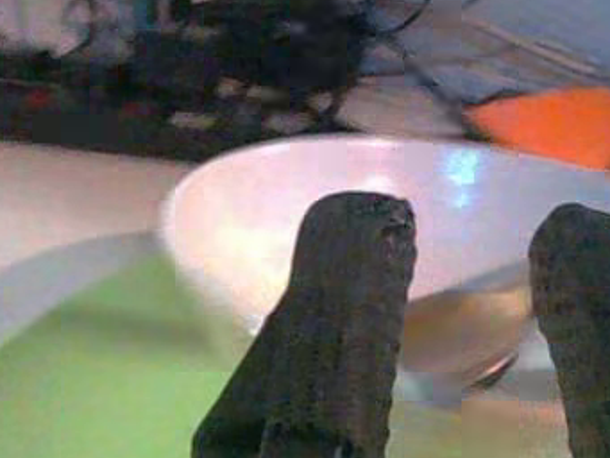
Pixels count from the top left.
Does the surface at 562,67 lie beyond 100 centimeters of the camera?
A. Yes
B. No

B

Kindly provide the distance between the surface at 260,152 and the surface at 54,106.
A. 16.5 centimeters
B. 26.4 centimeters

B

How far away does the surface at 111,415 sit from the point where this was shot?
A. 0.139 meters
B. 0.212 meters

B

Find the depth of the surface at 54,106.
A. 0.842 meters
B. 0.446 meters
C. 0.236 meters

B

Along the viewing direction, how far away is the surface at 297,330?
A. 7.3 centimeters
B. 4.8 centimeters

A

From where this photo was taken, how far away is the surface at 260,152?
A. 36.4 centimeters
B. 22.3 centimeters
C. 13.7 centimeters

B

